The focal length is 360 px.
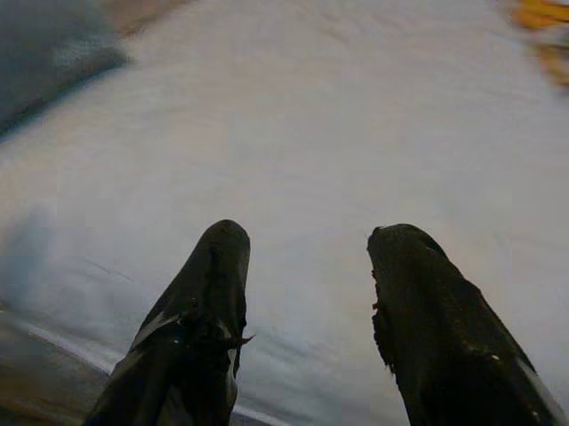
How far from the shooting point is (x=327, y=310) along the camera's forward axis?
297 millimetres

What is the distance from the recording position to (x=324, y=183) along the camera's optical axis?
38.8cm

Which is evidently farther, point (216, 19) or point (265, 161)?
point (216, 19)

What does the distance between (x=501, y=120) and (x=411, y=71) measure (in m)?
0.176

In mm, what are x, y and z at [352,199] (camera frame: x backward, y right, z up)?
(-367, 66, 10)

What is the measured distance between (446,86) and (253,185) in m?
0.329

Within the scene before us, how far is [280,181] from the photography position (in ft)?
1.303

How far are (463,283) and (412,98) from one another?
48.5 centimetres

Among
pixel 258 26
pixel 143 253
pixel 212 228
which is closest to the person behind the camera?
pixel 212 228

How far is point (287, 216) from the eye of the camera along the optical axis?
0.359m

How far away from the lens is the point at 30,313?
376mm

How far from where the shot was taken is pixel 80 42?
1.787 ft

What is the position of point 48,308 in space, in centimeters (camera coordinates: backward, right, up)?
(-36.5, -24.6, -10.2)

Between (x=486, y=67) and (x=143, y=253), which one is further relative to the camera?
(x=486, y=67)

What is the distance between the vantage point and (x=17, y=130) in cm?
49.1

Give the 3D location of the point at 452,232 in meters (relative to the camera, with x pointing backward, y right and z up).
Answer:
(-0.325, 0.149, -0.022)

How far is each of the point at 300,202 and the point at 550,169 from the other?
0.260 meters

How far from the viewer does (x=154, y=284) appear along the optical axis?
33.6 cm

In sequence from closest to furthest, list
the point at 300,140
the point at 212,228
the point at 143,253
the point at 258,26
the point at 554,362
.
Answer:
the point at 212,228, the point at 554,362, the point at 143,253, the point at 300,140, the point at 258,26

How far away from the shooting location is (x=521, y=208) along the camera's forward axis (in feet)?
1.103

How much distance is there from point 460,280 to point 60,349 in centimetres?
43.6

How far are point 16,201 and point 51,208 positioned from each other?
2.13 inches

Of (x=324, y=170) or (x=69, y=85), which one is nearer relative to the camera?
(x=324, y=170)
